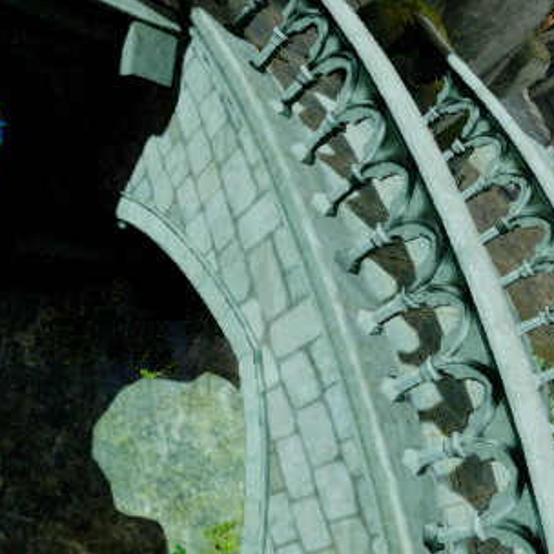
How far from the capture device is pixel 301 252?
591 cm

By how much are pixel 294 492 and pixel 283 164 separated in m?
3.33

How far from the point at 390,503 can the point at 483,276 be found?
6.60 feet

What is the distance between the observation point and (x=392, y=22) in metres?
10.9

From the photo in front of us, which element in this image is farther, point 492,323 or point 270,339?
point 270,339

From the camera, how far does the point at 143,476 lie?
1074 centimetres

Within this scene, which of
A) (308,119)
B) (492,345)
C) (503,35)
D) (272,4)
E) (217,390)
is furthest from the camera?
(503,35)

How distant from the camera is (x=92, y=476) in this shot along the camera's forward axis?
1018 cm

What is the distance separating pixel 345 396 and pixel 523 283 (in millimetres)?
24873

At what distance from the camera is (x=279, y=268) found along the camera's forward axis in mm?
6229

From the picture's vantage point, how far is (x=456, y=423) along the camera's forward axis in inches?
252

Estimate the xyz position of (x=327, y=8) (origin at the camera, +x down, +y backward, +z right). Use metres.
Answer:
(-2.56, -6.35, 0.47)

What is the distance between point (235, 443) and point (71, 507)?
3.92 metres

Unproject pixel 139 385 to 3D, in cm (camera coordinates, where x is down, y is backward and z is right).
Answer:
(230, -1179, -288)

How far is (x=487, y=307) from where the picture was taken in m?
4.64

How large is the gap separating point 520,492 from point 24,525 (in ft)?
26.7

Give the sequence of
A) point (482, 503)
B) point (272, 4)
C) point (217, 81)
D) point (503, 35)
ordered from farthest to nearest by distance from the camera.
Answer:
1. point (503, 35)
2. point (272, 4)
3. point (217, 81)
4. point (482, 503)

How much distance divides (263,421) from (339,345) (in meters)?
1.38

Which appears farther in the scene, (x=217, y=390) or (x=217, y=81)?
(x=217, y=390)

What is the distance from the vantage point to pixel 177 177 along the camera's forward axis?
7.74m

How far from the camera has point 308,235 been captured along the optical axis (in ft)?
18.9

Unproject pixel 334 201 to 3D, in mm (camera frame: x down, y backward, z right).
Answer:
(-695, -6078, 554)

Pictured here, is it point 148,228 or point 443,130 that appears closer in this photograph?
point 148,228
